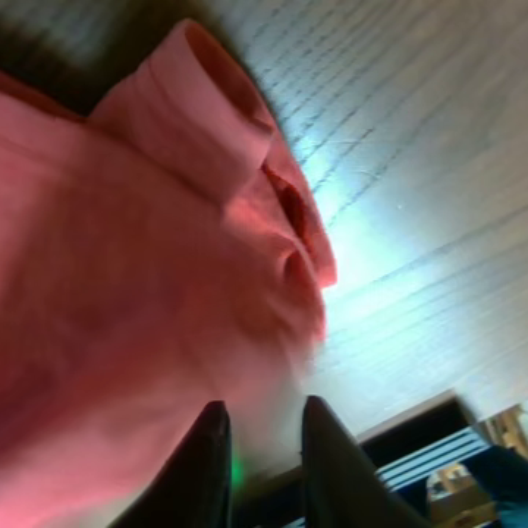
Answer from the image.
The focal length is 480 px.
[request] how much further does the gripper need to advance to be level with the cloth at (79, 266)
Tell me briefly.
[reply] Looks like 79 millimeters.
[request] In which direction and by how much should the end effector translate sideways to align with the cloth at (79, 266)? Tell me briefly.
[reply] Around 65 millimeters left.
